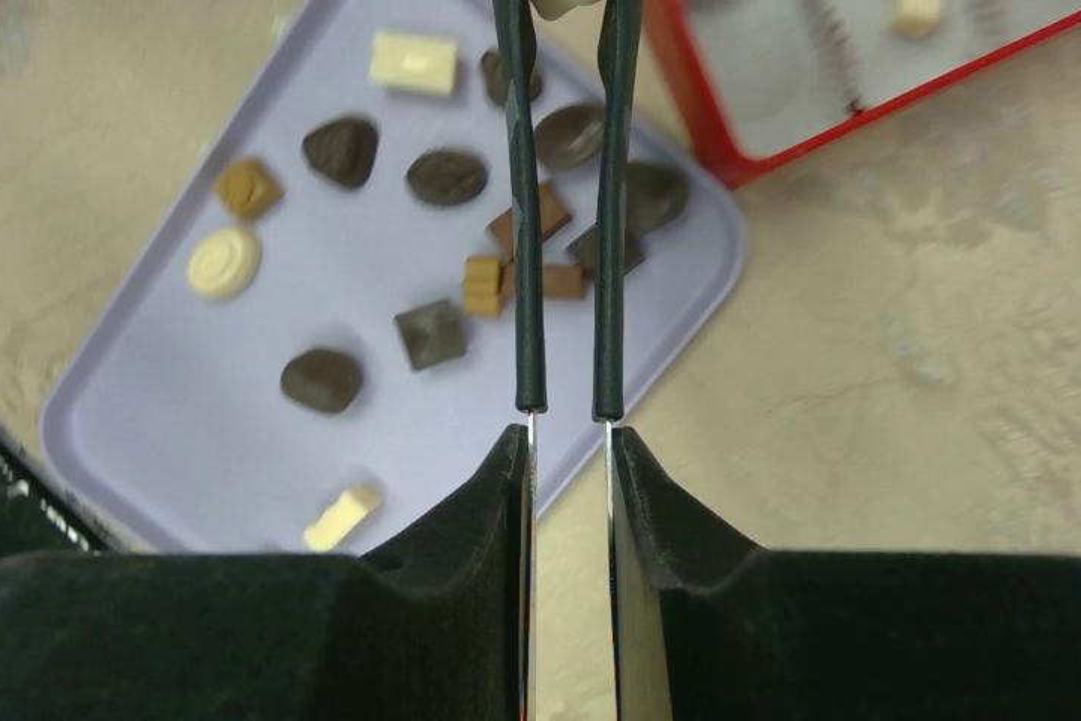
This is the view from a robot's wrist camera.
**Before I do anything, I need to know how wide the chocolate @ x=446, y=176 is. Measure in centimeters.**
It's about 2.4 cm across.

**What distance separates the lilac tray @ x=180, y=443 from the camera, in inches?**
Roughly 12.7 in.

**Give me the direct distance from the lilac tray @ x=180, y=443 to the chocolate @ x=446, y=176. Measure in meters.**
Straight line: 0.189 m.

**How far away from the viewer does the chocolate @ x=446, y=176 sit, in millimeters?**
Roughly 283 mm from the viewpoint.

